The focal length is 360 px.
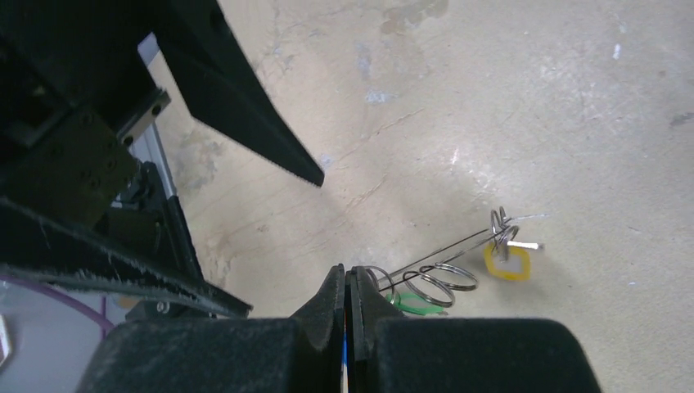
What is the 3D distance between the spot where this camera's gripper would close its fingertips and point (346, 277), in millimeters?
22

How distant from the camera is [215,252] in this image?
362 mm

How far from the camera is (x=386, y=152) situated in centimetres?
27.8

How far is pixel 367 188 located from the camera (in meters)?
0.28

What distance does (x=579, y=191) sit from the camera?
20.7 centimetres

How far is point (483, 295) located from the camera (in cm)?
22.4

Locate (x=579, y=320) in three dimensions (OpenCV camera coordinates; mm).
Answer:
(126, 66, 195)

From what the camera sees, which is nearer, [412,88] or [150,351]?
[150,351]

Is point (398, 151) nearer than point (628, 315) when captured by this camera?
No

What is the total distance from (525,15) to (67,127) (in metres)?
0.27

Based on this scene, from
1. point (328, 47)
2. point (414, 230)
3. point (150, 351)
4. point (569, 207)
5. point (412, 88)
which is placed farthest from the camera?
point (328, 47)

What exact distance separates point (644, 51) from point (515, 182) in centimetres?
10.1

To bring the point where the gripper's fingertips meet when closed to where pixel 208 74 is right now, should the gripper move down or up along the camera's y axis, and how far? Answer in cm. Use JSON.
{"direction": "up", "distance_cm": 7.4}

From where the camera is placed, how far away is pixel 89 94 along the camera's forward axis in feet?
0.40

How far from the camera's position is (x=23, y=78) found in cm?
10.3

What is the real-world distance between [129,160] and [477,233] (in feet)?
0.65

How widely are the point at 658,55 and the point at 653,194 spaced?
0.263 ft

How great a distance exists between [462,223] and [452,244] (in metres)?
0.01

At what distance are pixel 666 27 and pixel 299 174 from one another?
0.22 metres

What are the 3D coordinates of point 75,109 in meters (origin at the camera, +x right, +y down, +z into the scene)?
(-0.094, -0.031, 0.118)

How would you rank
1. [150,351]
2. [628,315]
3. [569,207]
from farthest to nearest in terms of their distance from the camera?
[569,207] > [628,315] > [150,351]

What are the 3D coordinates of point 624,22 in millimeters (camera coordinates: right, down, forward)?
(162, -107, 209)

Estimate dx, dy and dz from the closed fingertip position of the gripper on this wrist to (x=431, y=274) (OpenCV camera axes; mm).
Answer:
(55, 24, 95)

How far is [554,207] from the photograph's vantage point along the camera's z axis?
21.2 cm

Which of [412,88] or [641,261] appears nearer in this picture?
[641,261]

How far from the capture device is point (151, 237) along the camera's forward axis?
0.38m

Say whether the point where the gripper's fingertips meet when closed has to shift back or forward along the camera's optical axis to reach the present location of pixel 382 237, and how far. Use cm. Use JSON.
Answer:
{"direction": "forward", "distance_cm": 11.9}
